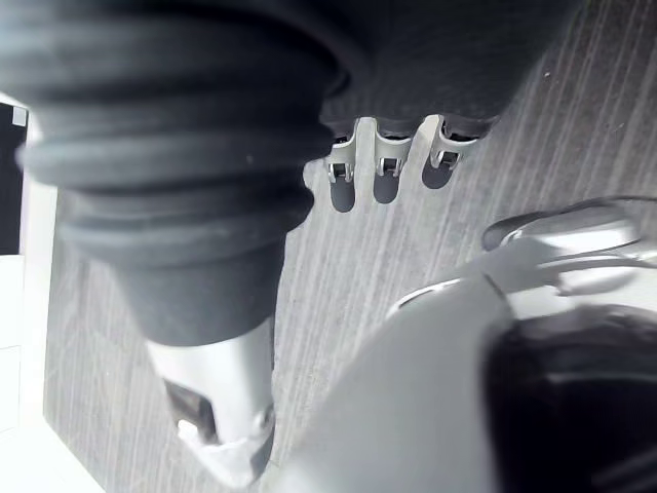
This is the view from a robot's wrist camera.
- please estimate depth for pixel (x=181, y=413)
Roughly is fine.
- 7cm.
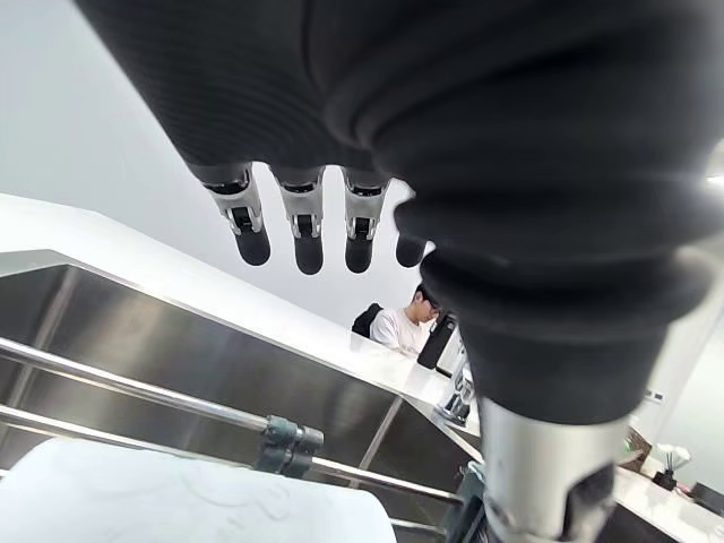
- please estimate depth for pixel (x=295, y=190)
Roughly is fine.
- 14cm.
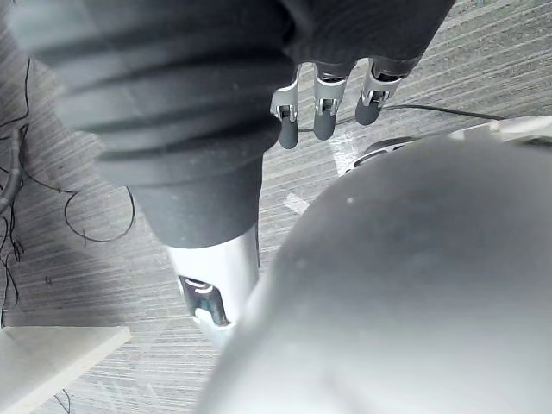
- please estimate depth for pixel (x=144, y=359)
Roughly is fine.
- 110cm.
